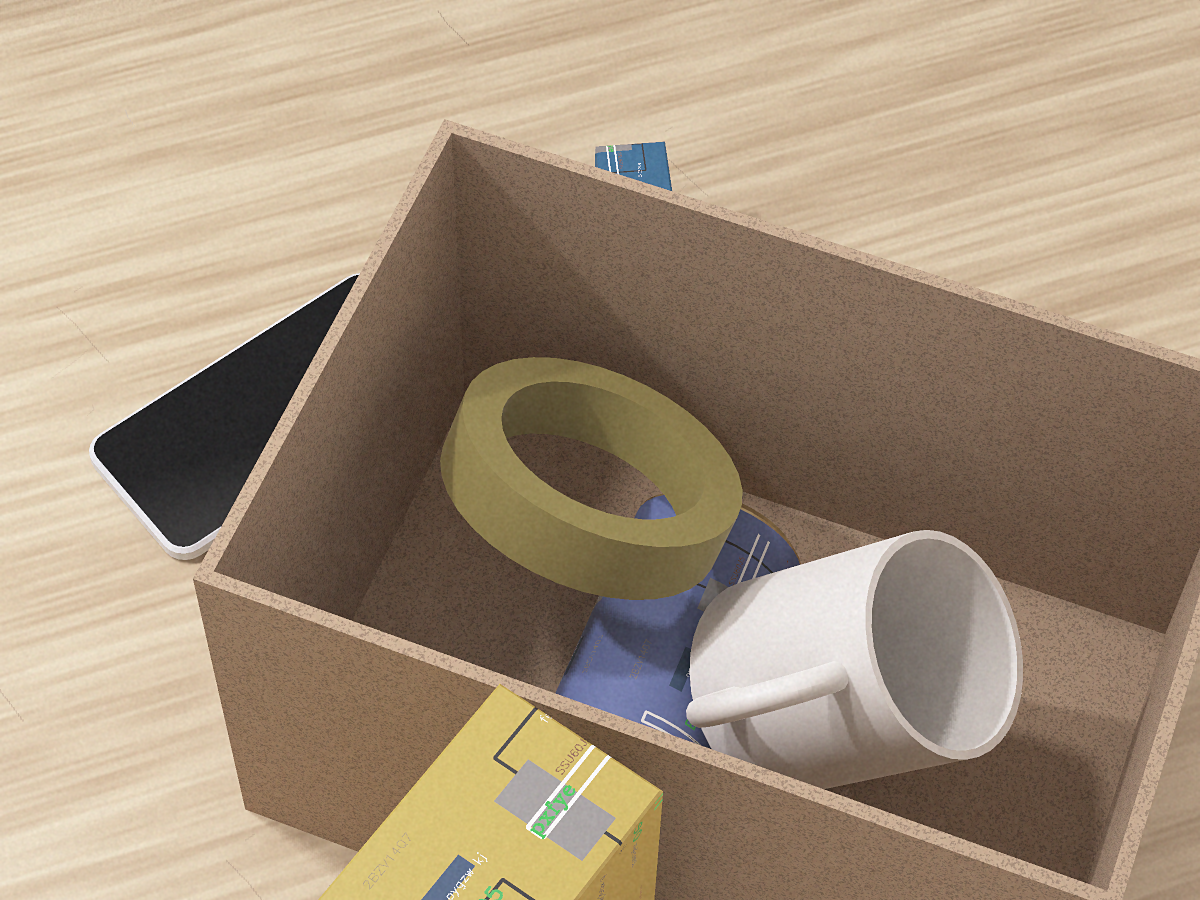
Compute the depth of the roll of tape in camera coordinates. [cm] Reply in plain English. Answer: That's 89.4 cm.
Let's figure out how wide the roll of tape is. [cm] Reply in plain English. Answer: Somewhere near 10.2 cm.
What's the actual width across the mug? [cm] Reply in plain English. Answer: 7.6 cm or so.
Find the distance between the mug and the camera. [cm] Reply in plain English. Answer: The camera is 87.5 cm from the mug.
